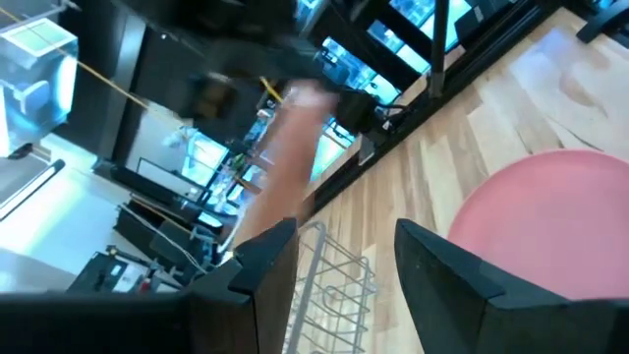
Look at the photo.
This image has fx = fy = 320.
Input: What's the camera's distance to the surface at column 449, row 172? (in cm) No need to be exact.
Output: About 50 cm
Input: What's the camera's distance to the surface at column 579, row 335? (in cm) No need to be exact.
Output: About 4 cm
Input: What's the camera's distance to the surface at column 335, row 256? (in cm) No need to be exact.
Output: About 66 cm
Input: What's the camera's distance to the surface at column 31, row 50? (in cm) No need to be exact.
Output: About 297 cm
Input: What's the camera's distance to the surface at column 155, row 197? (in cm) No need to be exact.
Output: About 220 cm
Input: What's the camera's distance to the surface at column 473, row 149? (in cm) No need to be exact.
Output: About 48 cm
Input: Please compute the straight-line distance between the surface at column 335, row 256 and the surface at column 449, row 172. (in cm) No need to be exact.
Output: About 29 cm
